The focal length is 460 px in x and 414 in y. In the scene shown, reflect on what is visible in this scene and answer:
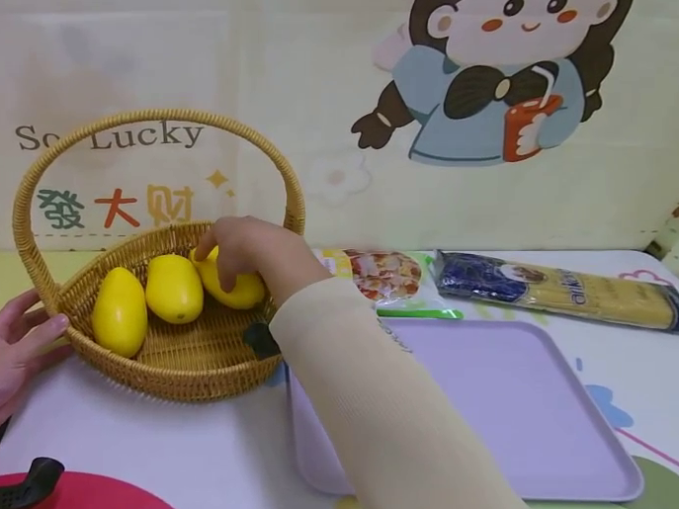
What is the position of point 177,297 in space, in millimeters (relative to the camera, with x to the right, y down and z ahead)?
(-174, 51, 472)

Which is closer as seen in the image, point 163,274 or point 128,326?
point 128,326

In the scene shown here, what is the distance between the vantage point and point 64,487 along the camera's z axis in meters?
0.348

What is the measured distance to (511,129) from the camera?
23.98 inches

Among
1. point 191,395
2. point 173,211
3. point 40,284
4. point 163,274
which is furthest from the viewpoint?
point 173,211

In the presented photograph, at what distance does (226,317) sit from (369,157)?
28.2 cm

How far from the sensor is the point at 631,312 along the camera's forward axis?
63.4 cm

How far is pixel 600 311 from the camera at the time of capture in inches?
24.61

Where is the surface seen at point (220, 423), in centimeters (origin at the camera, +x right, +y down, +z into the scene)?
(-11.3, 18.3, 42.5)

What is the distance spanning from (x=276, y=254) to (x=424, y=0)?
32.7 centimetres

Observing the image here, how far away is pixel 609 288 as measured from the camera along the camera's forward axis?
0.649 metres

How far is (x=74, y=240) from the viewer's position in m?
0.569

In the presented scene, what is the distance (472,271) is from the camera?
2.087ft

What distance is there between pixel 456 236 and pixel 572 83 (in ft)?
0.743

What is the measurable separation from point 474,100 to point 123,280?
45.4 centimetres

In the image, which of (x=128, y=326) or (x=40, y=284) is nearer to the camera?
(x=40, y=284)

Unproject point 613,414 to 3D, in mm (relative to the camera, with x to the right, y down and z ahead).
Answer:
(265, 178, 525)

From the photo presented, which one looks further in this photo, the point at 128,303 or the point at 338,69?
the point at 338,69

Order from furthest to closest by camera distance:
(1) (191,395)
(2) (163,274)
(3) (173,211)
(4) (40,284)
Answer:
1. (3) (173,211)
2. (2) (163,274)
3. (1) (191,395)
4. (4) (40,284)

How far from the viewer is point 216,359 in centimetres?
47.0

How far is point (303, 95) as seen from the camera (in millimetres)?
530

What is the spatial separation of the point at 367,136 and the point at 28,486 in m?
0.525

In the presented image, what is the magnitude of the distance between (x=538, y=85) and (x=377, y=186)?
0.202 meters
